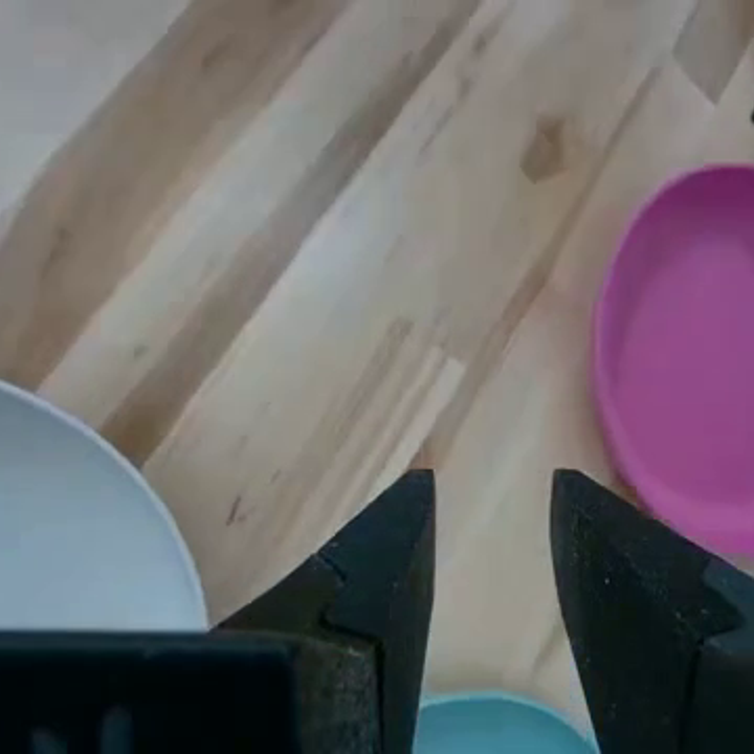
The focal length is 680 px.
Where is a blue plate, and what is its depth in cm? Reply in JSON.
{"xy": [489, 721], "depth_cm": 28.9}
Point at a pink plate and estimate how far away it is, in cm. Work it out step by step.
Pixel: (736, 325)
Opposite edges: (737, 166), (737, 553)
Size in the image = 553 - 166 = 387 px
Actual size ≈ 19.6 cm
Depth = focal length · actual size / size in the image = 680 · 19.6 / 387 = 34.4 cm
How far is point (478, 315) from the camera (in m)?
0.31
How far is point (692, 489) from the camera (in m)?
0.35
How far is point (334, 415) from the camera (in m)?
0.28
